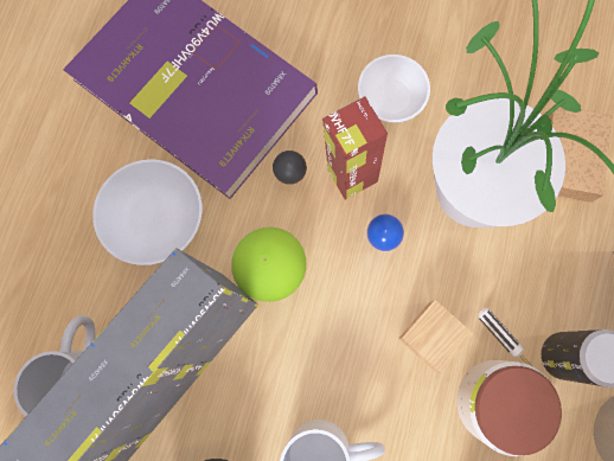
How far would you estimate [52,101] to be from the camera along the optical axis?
81.3 cm

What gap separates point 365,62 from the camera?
2.621 feet

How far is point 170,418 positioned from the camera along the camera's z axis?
740 mm

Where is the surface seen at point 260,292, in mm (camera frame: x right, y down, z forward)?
(-48, 64, 696)

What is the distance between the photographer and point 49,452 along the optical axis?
20.99 inches

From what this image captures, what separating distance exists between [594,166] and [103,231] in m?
0.56

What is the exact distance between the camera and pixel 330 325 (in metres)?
0.75

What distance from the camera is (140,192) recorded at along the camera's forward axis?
782mm

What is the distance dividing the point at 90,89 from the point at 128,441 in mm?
396

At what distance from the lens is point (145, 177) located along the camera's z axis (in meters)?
0.78

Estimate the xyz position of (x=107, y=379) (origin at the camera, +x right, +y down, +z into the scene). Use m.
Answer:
(-0.157, 0.118, 0.540)

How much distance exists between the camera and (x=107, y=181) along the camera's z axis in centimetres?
75.9

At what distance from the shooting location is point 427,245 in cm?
75.5

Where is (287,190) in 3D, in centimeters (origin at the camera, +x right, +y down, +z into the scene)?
(-2.3, -4.8, 77.7)
